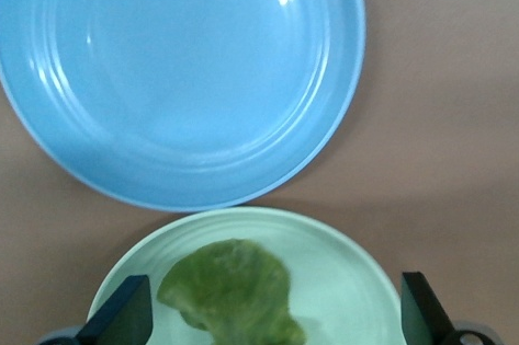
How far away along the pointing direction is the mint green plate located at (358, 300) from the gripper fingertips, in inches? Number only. 3.9
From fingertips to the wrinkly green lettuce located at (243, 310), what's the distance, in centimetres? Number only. 9.6
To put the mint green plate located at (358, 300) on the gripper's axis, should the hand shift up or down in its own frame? down
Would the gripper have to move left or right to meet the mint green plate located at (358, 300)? right
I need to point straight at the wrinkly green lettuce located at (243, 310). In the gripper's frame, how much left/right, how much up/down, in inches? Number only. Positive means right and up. -1.0, -2.2
